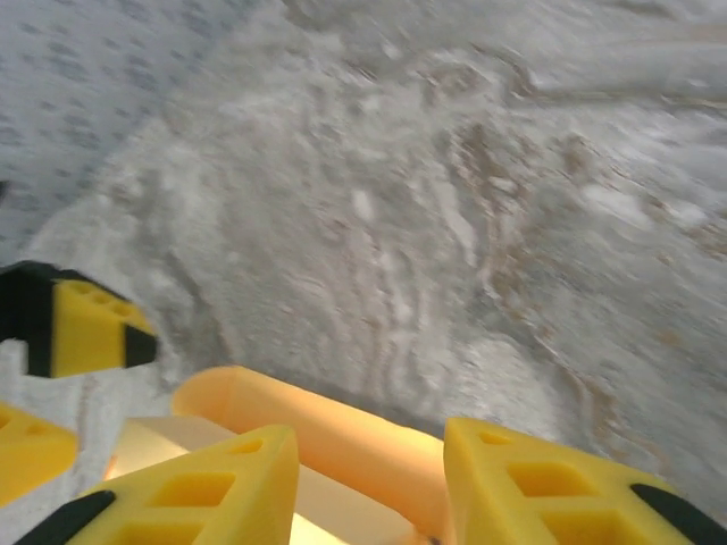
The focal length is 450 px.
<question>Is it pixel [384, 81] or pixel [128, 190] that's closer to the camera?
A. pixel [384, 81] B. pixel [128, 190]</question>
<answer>A</answer>
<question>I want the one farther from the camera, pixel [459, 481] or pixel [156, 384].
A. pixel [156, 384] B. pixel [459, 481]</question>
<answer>A</answer>
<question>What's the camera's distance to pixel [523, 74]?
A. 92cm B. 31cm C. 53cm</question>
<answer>B</answer>
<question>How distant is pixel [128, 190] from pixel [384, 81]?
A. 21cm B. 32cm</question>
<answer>B</answer>
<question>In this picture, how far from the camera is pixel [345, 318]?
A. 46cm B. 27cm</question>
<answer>B</answer>
